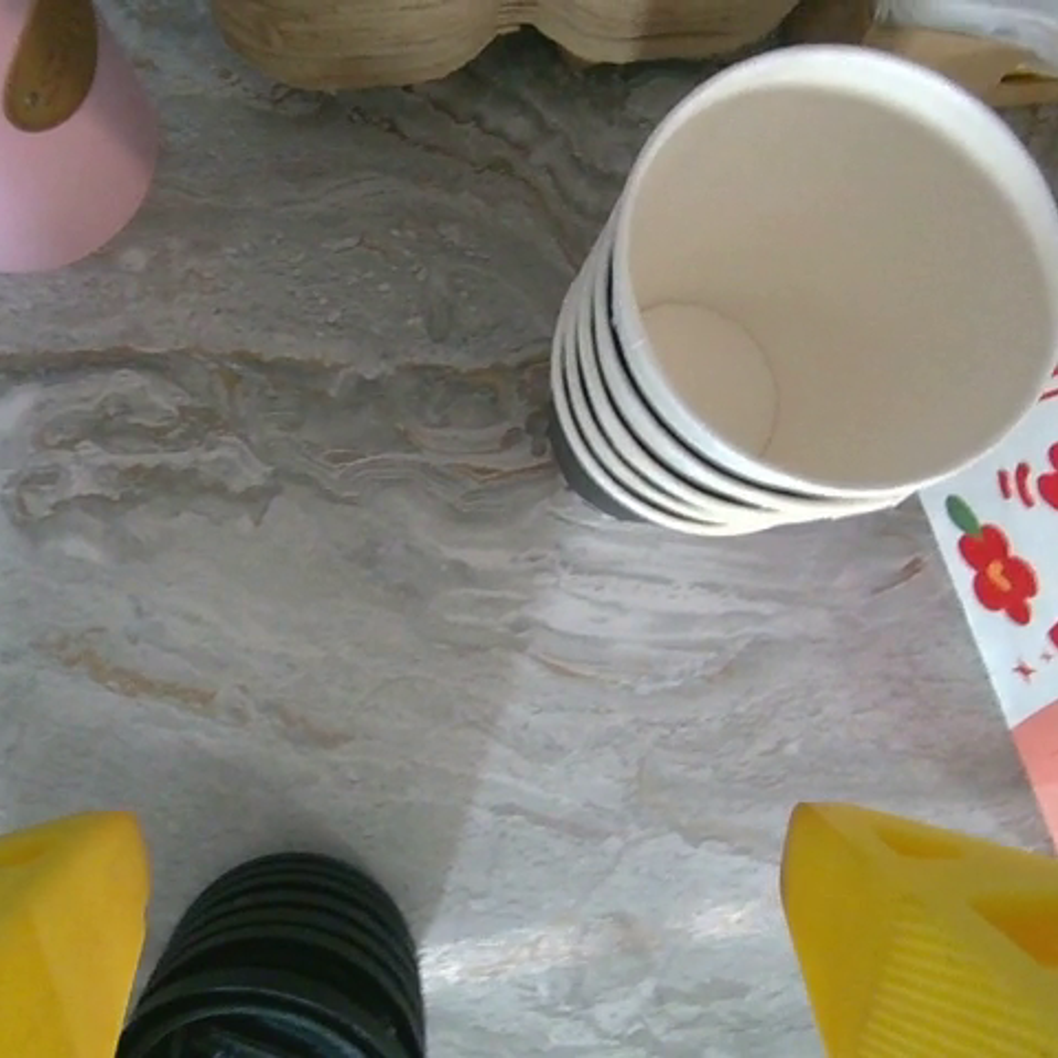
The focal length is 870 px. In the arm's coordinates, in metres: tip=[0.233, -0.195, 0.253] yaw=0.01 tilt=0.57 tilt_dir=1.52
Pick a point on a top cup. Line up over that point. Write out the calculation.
Top cup: pixel (889, 181)
Spot straight below the gripper: (433, 701)
Gap right in the image ≈ 0.098 m
Gap up in the image ≈ 0.124 m
Image right, in the arm's axes = (cos(yaw), sin(yaw)) = (cos(0.01), sin(0.01)) = (1.000, 0.010)
Image up, in the arm's axes = (-sin(yaw), cos(yaw)) = (-0.010, 1.000)
Move = gap right × image right + gap up × image up = 0.098 × (1.000, 0.010) + 0.124 × (-0.010, 1.000) = (0.097, 0.125) m
Target = tip + move = (0.233, -0.195) + (0.097, 0.125) = (0.330, -0.070) m
Distance to move = √(0.097² + 0.125²) = 0.158 m
Lined up to begin with (within 0.02 m)? 0.158 ≥ 0.02, so no
